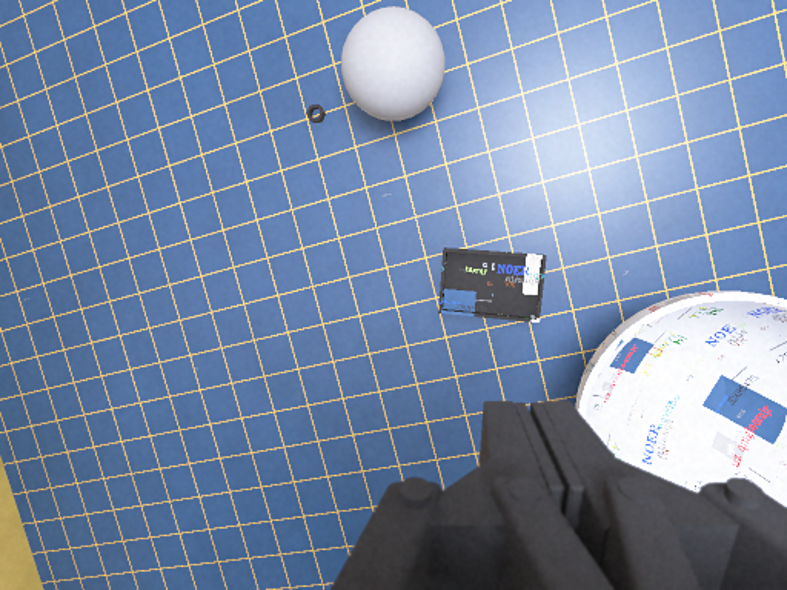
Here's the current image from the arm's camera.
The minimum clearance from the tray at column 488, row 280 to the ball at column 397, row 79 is 100 millimetres.
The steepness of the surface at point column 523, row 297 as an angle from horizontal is 0°.
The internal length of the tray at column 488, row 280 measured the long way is 72 millimetres.
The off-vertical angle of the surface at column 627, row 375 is 54°.
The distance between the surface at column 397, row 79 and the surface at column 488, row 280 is 162 millimetres.
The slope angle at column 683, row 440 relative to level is 35°.
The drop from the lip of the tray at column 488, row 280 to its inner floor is 8 millimetres.
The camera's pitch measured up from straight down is 14°.
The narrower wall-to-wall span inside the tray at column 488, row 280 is 46 millimetres.
